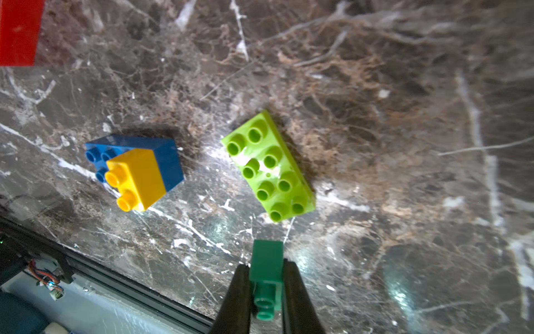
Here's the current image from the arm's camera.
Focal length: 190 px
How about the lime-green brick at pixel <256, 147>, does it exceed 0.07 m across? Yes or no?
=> no
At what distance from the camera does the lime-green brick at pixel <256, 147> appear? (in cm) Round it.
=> 11 cm.
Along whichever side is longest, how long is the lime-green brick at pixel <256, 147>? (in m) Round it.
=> I'd say 0.06 m.
